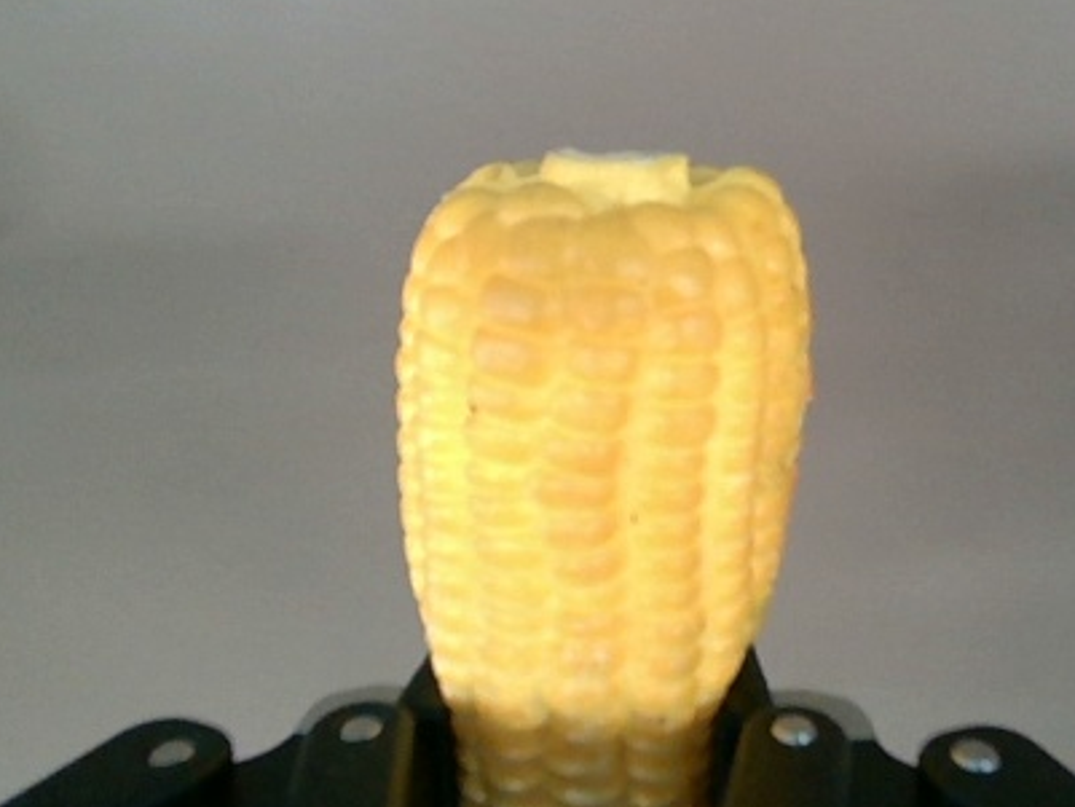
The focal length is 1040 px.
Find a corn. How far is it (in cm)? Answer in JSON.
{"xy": [601, 363], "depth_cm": 9.7}
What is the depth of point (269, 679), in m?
0.546
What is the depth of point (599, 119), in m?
0.458
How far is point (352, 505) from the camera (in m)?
0.516
